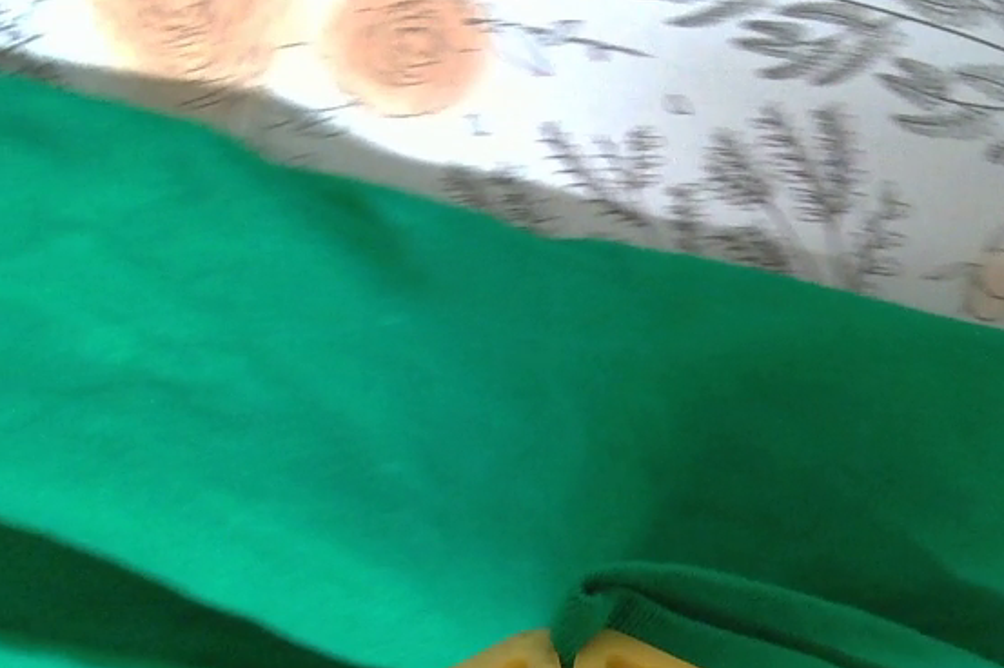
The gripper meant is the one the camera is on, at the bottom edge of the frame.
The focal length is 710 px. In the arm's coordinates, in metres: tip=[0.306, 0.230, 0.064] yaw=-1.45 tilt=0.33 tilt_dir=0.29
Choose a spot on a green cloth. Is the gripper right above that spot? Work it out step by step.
Green cloth: at (318, 434)
Going straight down, the gripper lands at: (571, 585)
Error right in the image ≈ -0.043 m
Error up in the image ≈ 0.026 m
Image right, in the arm's axes = (cos(yaw), sin(yaw)) = (cos(-1.45), sin(-1.45)) = (0.121, -0.993)
Image up, in the arm's axes = (-sin(yaw), cos(yaw)) = (0.993, 0.121)
Move = error right × image right + error up × image up = -0.043 × (0.121, -0.993) + 0.026 × (0.993, 0.121) = (0.021, 0.046) m
Target = tip + move = (0.306, 0.230) + (0.021, 0.046) = (0.327, 0.276) m
Distance to move = √(0.021² + 0.046²) = 0.051 m
Lined up (within 0.02 m)? 0.051 ≥ 0.02, so no
